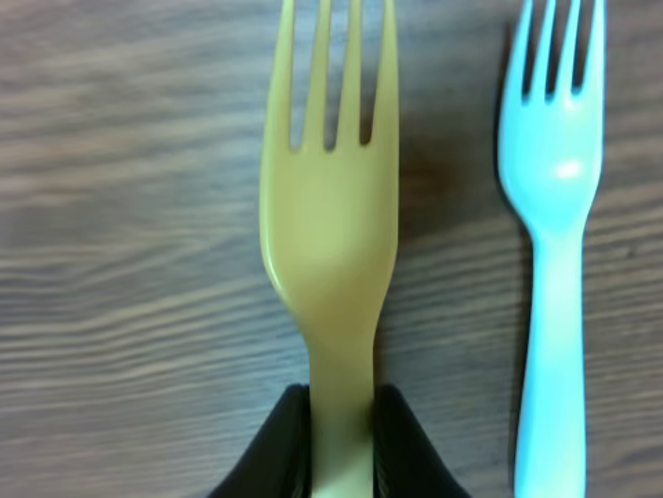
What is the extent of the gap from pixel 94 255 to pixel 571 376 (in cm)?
14.5

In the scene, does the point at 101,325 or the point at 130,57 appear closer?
the point at 130,57

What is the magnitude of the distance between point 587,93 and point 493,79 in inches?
0.88

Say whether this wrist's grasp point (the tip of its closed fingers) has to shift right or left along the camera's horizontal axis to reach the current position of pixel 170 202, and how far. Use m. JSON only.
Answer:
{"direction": "left", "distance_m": 0.047}

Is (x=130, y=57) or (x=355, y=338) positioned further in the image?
(x=130, y=57)

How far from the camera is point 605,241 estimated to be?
12.2 cm

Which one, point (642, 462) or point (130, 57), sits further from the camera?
point (642, 462)

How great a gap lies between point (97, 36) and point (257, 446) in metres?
0.109

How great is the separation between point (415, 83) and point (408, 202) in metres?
0.031

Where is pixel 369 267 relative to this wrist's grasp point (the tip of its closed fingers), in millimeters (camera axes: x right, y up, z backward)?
(7, 30, -1)

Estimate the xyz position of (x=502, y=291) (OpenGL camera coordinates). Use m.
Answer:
(0.049, -0.012, -0.129)

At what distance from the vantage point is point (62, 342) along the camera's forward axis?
0.474 feet

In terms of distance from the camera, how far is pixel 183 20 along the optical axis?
11.3 cm

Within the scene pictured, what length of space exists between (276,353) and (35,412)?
89 mm

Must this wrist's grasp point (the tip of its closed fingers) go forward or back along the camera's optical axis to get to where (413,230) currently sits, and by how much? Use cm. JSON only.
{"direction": "forward", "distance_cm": 3.0}

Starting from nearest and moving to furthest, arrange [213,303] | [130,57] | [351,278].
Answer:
[351,278] < [130,57] < [213,303]

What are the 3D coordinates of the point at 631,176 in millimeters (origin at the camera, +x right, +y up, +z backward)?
(80, 19, -116)

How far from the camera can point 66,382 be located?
14.9 centimetres

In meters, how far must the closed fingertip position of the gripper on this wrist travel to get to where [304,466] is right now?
0.021

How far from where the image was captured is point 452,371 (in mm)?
138

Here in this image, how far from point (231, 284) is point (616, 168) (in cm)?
11.1

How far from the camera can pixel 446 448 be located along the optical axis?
0.147 metres

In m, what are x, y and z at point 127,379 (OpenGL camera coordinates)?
(-0.067, -0.043, -0.147)

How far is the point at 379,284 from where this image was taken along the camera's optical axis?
9.6 centimetres

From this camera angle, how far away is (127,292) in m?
0.137

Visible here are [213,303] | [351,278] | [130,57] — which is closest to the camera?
[351,278]

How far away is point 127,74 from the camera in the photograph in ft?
0.386
